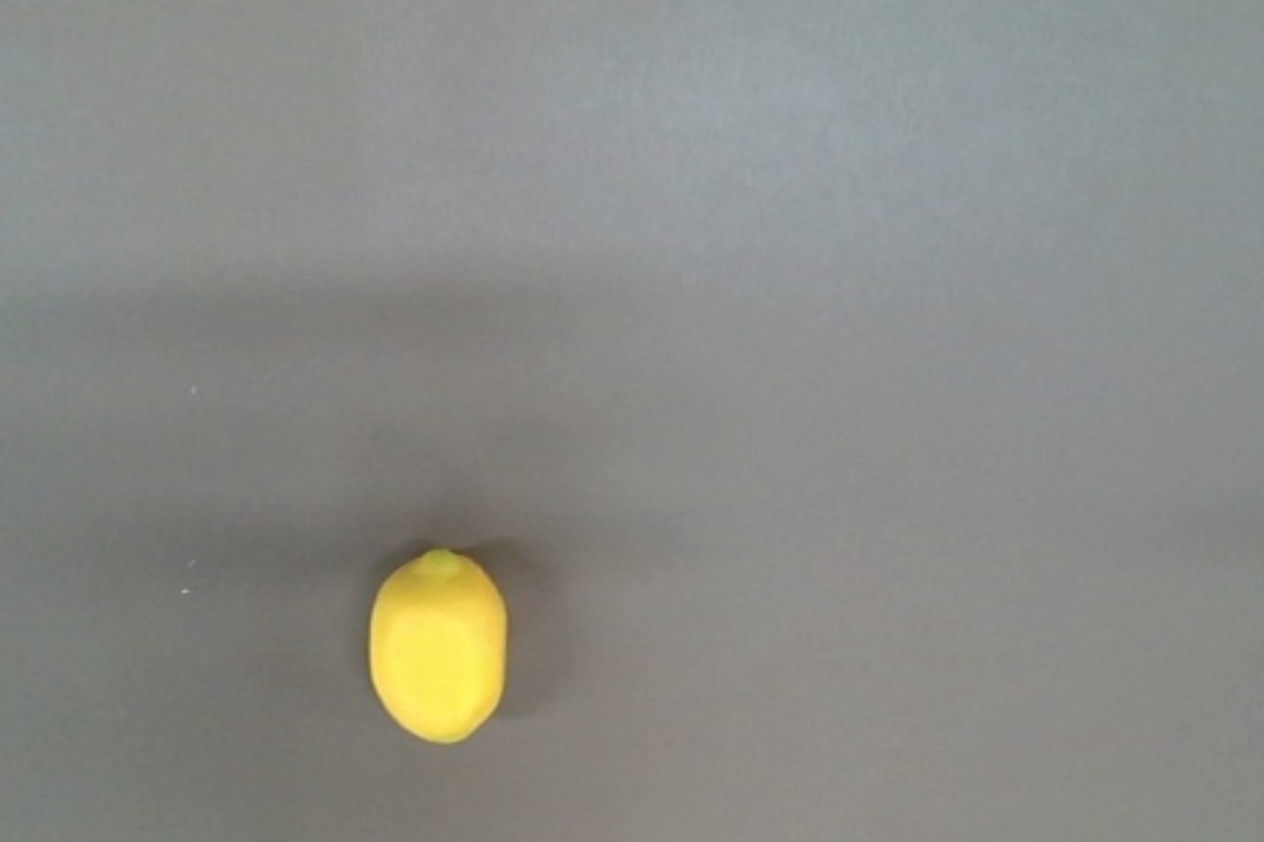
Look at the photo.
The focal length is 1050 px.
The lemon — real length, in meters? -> 0.087
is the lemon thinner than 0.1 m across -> yes
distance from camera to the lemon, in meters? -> 0.450
